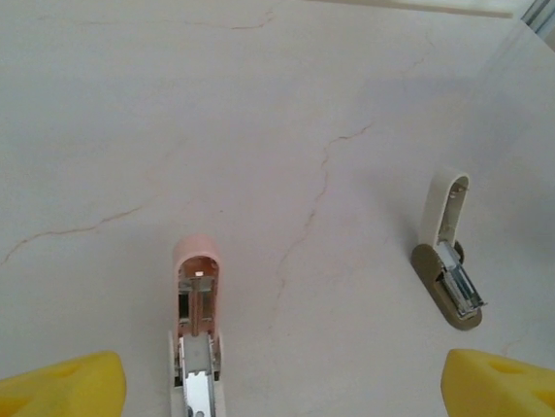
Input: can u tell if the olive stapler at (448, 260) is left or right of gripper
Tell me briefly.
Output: The olive stapler at (448, 260)? right.
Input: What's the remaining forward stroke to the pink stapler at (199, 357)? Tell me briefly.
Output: Roughly 7.7 centimeters ahead of the tips.
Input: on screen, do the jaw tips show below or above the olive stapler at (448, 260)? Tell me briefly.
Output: The jaw tips appear below the olive stapler at (448, 260) in the picture.
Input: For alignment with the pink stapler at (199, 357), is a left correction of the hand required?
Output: Yes
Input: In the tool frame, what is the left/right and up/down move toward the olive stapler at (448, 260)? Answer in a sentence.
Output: You'd move 11.8 centimeters to the right and 6.4 centimeters down.
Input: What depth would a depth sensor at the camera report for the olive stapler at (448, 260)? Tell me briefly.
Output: Maybe 26.7 centimeters.
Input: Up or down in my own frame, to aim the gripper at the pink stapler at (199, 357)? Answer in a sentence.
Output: In the gripper's frame, pointing straight at the pink stapler at (199, 357) requires the gripper to move down.
